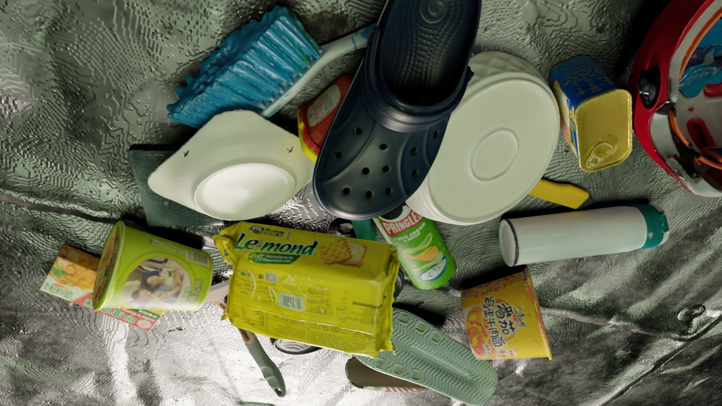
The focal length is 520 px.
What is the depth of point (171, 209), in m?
0.614
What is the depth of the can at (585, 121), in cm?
57.0
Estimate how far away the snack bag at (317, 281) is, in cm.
66.9
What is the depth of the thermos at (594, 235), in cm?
72.3
